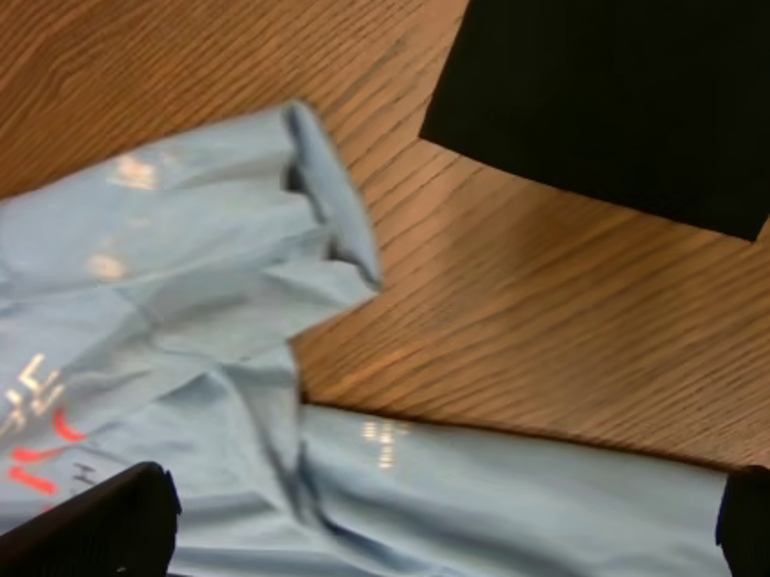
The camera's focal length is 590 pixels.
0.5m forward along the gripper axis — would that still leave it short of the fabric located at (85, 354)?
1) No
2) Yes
1

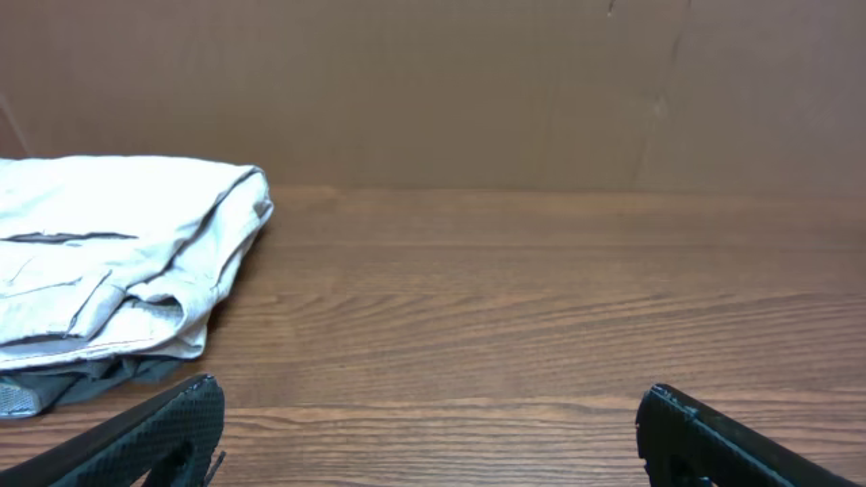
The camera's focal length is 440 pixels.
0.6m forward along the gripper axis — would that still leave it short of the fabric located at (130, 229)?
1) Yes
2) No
2

